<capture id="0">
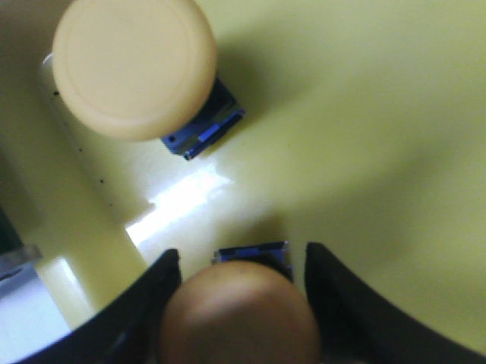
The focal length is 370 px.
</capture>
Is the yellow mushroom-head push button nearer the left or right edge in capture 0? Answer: left
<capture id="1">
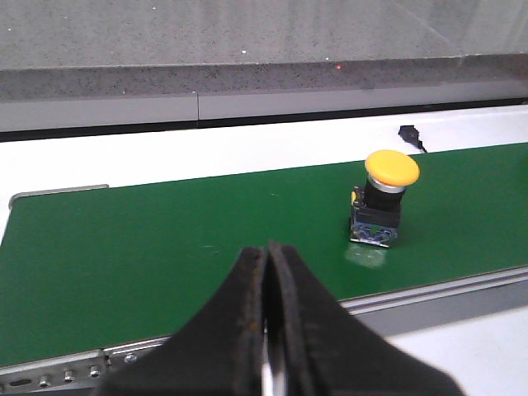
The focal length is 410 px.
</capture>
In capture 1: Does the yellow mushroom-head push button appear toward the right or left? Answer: right
